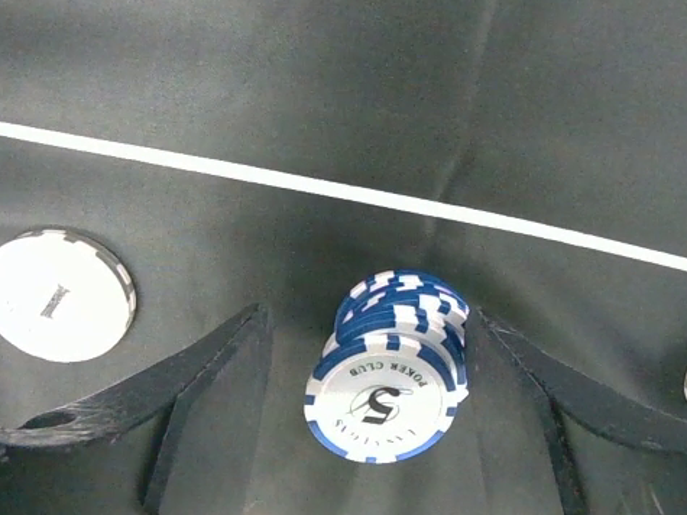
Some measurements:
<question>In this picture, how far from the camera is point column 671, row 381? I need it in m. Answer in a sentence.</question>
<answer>Point column 671, row 381 has a depth from the camera of 0.181 m.</answer>
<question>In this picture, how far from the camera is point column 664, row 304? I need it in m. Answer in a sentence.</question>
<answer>Point column 664, row 304 has a depth from the camera of 0.169 m.</answer>
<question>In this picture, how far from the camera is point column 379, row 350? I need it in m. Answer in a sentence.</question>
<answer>Point column 379, row 350 has a depth from the camera of 0.141 m.</answer>
